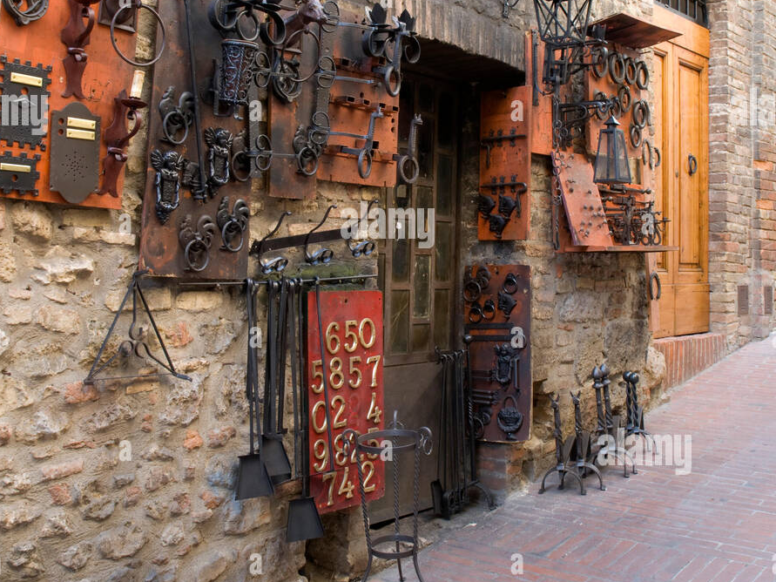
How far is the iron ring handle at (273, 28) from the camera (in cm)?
349.7
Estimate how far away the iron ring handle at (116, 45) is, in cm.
298.2
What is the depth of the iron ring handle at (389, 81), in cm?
415.2
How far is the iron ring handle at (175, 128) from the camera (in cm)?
315.2
